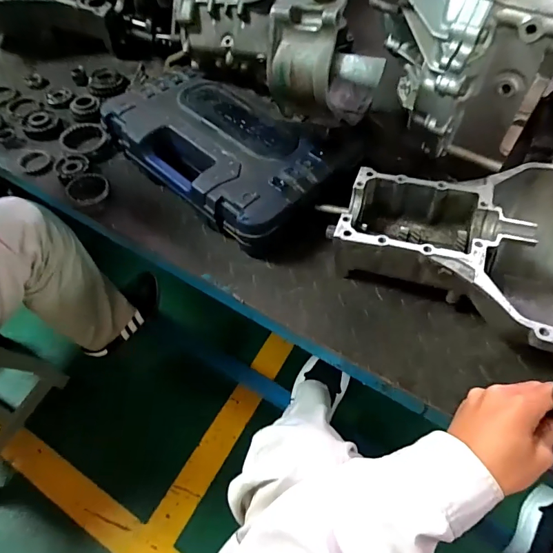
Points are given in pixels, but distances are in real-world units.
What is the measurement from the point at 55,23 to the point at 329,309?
813 mm

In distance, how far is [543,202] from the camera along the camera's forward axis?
21.68 inches

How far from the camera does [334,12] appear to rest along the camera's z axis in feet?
1.470

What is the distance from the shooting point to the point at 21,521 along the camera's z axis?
1028 millimetres

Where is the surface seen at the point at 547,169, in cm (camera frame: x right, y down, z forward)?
(36.0, -14.2, 53.1)

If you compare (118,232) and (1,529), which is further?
(1,529)

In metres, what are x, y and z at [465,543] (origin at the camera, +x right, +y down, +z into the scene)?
(0.427, 0.603, 0.902)

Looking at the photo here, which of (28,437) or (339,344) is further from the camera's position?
(28,437)

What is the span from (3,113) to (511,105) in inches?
32.79

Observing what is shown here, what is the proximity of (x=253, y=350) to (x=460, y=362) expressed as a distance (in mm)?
726

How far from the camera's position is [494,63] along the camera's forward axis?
1.680ft

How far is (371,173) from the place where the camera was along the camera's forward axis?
0.559 metres

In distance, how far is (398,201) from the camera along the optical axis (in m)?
0.574

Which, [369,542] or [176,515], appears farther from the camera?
[176,515]

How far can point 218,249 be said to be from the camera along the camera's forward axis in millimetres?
604

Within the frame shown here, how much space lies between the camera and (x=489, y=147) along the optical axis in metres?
0.594

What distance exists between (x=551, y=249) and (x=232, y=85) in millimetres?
565

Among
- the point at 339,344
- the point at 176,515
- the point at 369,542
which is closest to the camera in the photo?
the point at 369,542

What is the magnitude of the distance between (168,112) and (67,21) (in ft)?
1.296

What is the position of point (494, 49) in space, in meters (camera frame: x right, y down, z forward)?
(0.270, -0.281, 0.495)

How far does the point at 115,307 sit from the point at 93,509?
1.803 ft

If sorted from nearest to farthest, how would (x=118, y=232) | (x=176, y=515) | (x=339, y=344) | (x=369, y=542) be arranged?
1. (x=369, y=542)
2. (x=339, y=344)
3. (x=118, y=232)
4. (x=176, y=515)

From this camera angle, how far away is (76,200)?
0.618m
